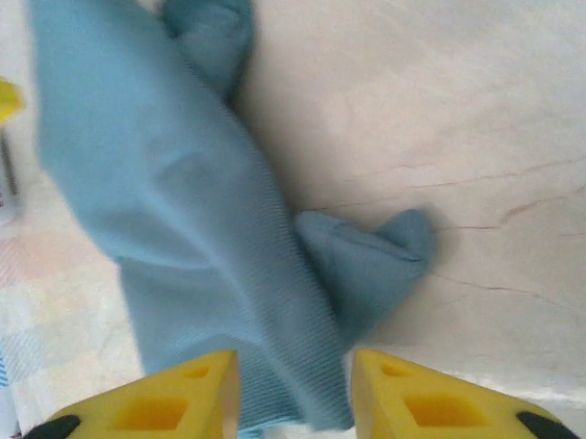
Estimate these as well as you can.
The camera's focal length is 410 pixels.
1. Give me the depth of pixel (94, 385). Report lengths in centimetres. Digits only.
40.1
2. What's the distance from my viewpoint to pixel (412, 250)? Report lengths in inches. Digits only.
5.6
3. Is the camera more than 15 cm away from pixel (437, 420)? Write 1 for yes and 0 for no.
0
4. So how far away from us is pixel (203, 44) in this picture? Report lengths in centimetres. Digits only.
17.9
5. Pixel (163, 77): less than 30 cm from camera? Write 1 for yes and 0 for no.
1
